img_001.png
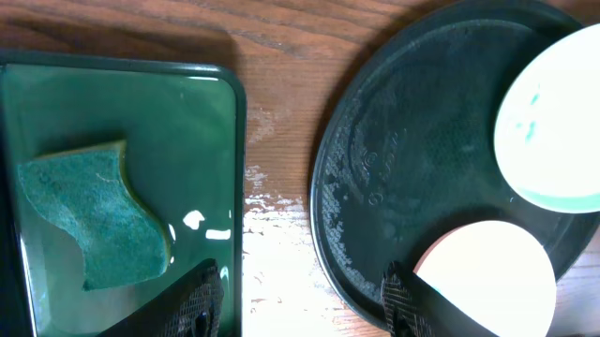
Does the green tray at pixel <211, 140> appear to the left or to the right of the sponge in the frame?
Right.
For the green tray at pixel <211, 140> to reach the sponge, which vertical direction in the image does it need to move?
Down.
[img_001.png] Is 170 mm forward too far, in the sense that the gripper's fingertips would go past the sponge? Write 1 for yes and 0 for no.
1
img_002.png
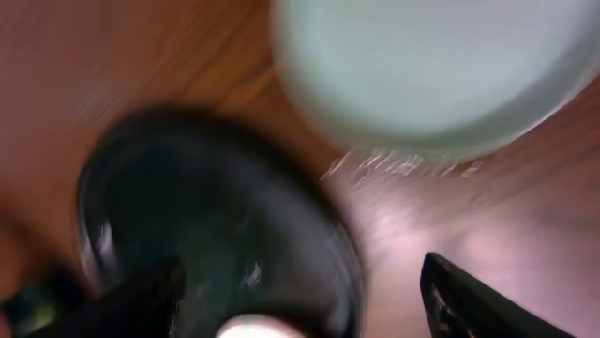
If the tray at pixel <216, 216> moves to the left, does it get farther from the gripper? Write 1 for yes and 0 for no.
1
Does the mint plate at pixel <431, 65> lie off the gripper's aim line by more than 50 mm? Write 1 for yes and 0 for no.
1
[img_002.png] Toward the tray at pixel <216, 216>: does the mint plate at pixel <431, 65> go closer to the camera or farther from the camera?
Farther.
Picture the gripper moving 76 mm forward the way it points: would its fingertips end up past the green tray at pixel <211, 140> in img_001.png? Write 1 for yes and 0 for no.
0
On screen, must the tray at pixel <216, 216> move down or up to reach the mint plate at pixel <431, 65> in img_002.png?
Up.
